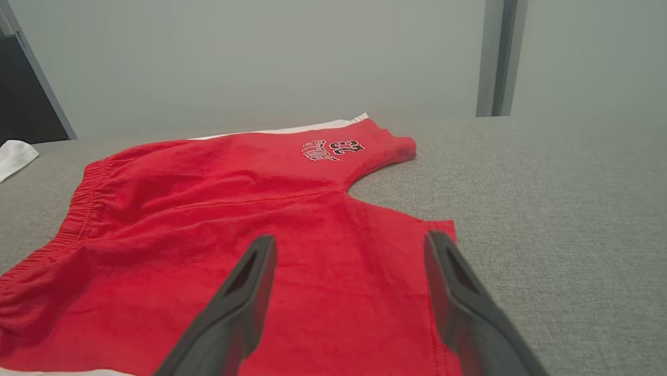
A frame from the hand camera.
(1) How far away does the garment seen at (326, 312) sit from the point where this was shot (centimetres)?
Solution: 20.4 cm
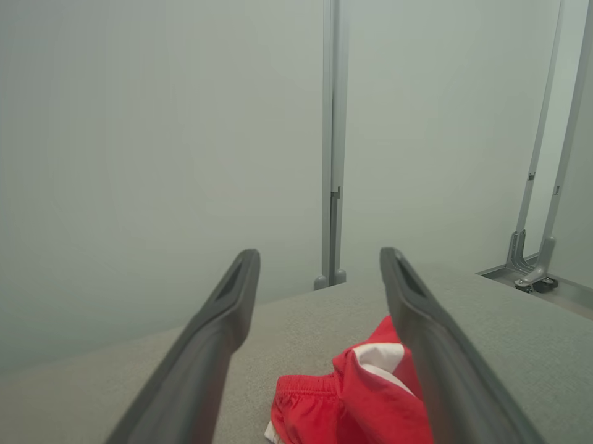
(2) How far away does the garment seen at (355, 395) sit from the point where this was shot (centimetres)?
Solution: 18.3 cm
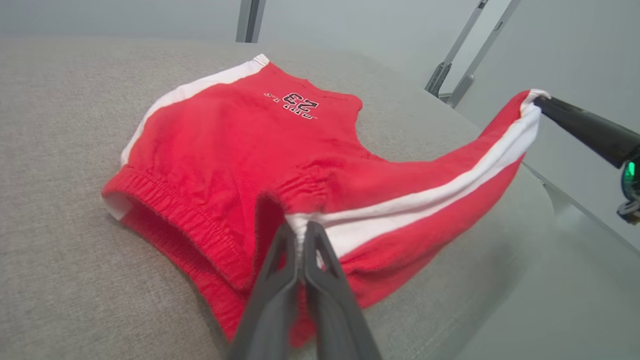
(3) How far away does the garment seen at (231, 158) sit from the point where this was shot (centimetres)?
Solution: 23.7 cm
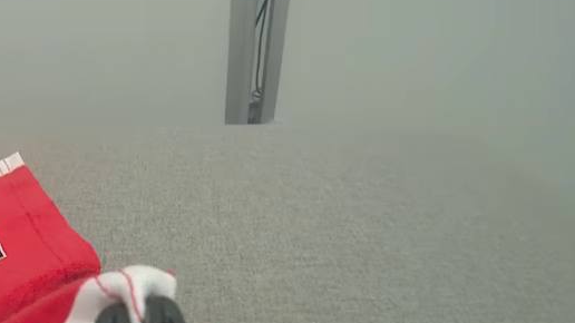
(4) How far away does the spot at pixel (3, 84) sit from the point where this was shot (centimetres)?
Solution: 69.7 cm
